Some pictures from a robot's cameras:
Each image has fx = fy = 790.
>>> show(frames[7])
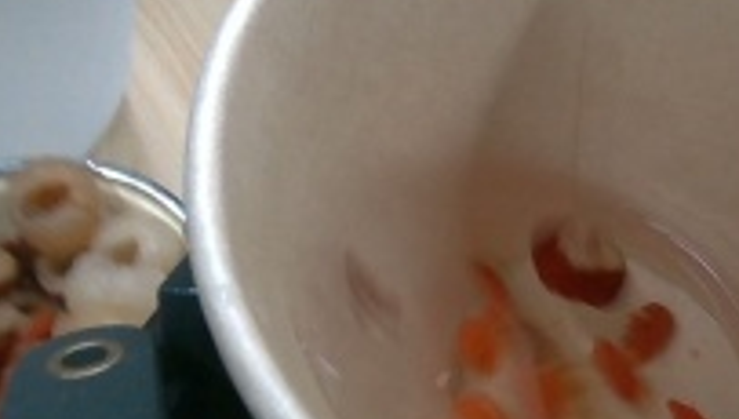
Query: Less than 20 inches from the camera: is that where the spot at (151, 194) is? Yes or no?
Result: yes
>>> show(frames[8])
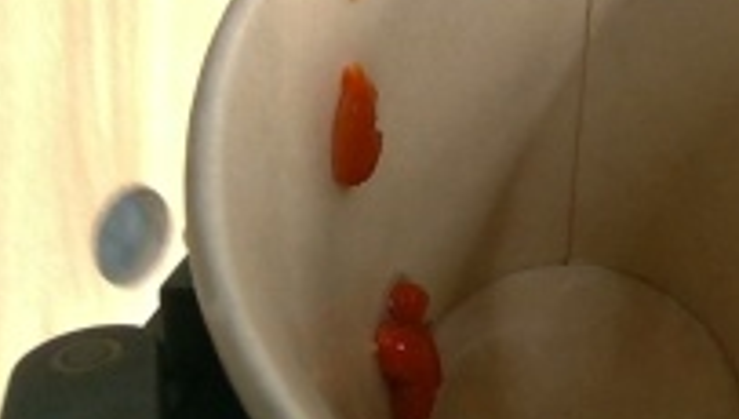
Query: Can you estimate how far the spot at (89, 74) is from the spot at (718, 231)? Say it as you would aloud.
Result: twelve inches
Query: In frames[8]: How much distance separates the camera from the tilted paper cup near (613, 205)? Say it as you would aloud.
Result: six inches
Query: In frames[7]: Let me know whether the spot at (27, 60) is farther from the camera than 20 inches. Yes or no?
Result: no
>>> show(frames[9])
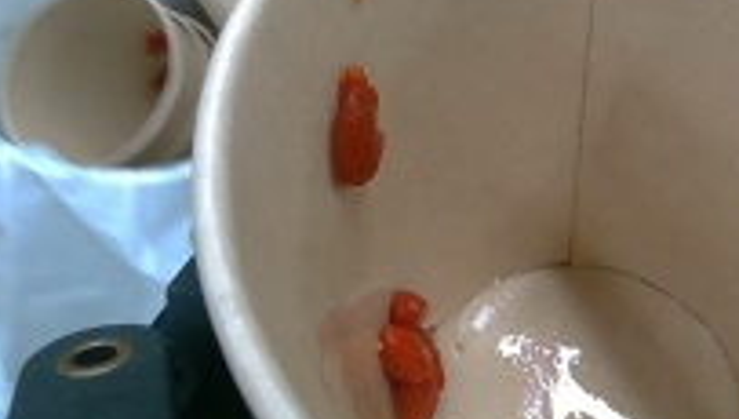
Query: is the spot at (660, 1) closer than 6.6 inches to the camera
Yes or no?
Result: yes
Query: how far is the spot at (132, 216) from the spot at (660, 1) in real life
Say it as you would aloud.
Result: five inches
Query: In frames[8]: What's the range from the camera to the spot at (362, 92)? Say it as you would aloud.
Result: four inches
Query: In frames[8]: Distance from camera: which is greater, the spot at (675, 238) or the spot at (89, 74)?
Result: the spot at (89, 74)
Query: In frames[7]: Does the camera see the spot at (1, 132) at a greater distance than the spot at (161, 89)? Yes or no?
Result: no
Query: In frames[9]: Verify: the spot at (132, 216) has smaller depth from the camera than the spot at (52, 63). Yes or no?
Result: yes
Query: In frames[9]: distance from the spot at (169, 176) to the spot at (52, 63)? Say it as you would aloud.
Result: seven inches
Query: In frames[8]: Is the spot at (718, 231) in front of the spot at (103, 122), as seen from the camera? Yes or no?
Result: yes
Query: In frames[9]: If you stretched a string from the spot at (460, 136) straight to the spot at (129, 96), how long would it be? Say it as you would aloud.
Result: nine inches
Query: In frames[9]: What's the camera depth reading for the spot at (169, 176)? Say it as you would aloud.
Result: seven inches
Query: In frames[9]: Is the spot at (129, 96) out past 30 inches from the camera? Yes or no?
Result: no
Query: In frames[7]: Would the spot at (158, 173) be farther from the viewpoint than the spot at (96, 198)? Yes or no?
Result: yes
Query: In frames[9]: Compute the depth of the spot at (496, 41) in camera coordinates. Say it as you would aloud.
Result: five inches
